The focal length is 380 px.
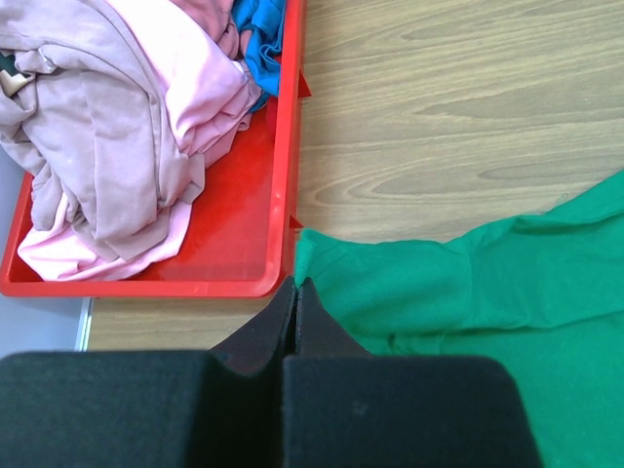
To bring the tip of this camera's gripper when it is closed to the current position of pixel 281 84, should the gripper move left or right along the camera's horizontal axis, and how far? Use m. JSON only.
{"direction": "left", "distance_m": 0.022}

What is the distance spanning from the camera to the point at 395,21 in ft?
1.34

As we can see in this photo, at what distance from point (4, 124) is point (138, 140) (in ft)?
0.36

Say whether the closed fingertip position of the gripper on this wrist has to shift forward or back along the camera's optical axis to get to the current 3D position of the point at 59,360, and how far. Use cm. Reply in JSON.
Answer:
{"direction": "back", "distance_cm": 11.6}

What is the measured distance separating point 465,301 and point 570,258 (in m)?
0.09

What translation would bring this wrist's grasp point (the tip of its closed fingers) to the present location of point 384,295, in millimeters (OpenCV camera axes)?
(60, 25, 143)

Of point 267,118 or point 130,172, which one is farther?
point 267,118

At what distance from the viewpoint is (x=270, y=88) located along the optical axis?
35.7 cm

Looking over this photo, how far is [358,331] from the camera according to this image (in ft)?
1.03

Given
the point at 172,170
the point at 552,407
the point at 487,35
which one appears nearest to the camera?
the point at 552,407

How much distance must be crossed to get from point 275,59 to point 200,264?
21.8 cm

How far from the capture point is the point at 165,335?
0.39 m

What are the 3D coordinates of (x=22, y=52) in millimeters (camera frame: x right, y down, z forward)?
(-232, -148, 300)

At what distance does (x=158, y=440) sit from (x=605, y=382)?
13.45 inches

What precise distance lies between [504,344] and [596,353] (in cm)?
6.2

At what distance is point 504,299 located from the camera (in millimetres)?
296

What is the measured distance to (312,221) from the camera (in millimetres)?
372

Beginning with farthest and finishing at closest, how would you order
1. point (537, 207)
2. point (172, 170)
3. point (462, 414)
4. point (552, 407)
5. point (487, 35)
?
point (487, 35) > point (172, 170) > point (537, 207) > point (552, 407) > point (462, 414)

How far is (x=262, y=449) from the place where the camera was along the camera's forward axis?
0.208ft

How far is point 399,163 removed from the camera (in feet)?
1.20

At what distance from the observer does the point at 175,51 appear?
32.4cm

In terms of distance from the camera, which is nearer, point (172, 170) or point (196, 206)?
point (172, 170)

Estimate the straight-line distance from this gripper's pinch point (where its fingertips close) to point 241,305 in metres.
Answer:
0.23

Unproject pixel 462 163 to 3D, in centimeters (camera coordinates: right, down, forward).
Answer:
(13.5, -6.9, 34.7)

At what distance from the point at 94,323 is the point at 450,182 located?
1.306 ft

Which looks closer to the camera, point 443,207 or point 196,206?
point 443,207

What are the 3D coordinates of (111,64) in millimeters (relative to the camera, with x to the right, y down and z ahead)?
(-160, -137, 297)
